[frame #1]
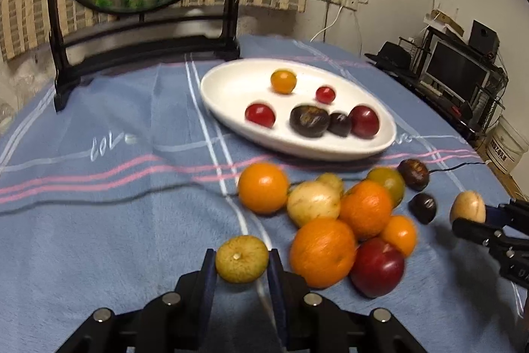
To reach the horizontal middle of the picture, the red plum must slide left.
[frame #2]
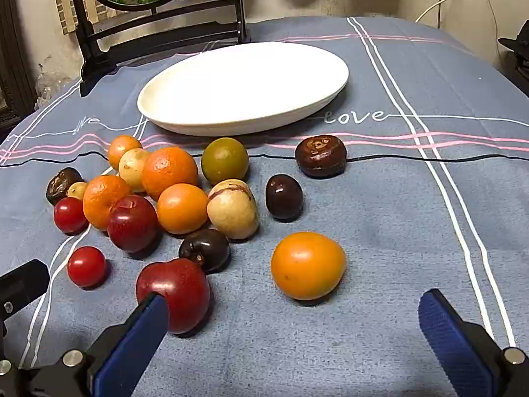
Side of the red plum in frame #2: left.
